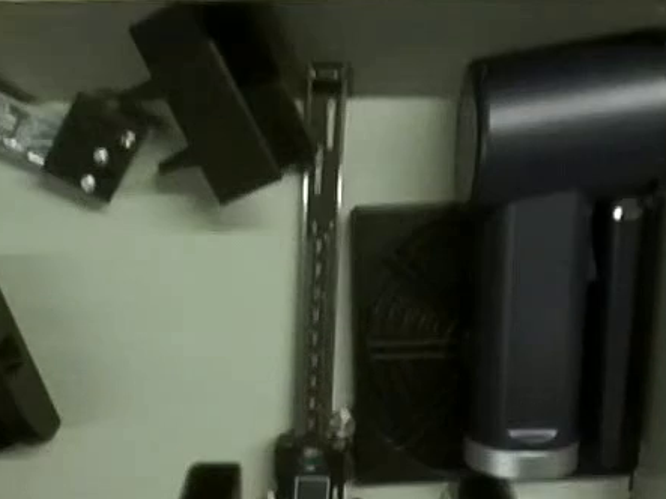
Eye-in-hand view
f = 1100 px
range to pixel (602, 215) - 17.2 inches
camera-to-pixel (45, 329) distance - 18.8 inches
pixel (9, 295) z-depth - 18.6 inches
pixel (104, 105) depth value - 17.6 inches
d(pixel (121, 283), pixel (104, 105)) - 3.0 inches
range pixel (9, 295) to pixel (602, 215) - 9.8 inches
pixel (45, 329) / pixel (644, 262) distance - 10.0 inches
